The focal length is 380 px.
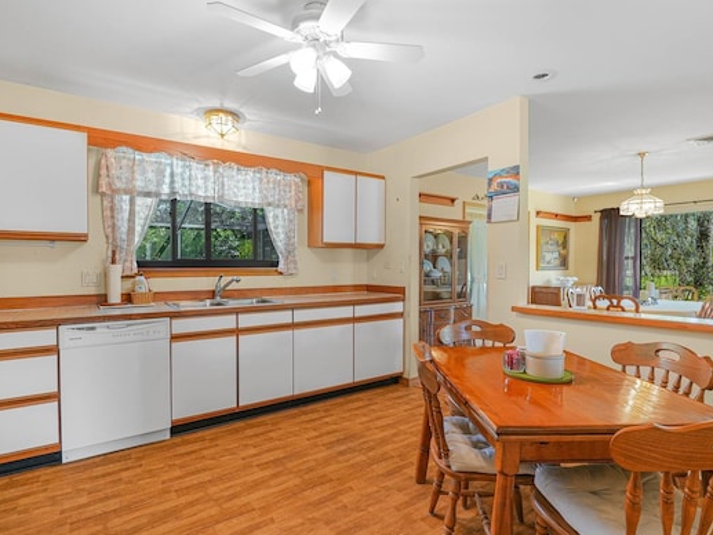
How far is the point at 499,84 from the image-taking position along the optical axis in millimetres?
2768

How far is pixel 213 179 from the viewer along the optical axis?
3373 millimetres

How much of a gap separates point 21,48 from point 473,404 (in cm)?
312

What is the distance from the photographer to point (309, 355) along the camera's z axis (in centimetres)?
334

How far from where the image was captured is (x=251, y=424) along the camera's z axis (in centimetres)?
296

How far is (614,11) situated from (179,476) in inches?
135

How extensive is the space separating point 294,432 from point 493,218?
2.26 m

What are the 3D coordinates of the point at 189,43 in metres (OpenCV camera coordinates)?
(-0.98, -1.30, 2.24)

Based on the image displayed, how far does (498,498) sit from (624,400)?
629 millimetres

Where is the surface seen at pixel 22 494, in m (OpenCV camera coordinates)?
(-1.80, 1.22, 2.01)

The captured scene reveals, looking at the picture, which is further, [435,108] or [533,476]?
[435,108]

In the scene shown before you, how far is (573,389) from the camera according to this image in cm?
156

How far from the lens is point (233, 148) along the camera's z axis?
352 centimetres

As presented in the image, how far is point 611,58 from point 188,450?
12.2ft

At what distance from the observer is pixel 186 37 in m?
2.19

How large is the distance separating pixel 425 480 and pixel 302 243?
252 centimetres

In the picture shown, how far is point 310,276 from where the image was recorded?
4.07 meters

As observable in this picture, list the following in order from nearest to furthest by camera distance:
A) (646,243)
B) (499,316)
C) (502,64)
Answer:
(502,64), (499,316), (646,243)

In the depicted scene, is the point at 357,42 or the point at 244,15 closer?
the point at 244,15

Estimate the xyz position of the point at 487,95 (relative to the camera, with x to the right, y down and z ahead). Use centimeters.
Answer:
(99, -130, 294)

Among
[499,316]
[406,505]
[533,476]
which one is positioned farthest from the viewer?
[499,316]

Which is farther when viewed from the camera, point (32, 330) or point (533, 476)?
point (32, 330)

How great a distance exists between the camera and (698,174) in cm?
543
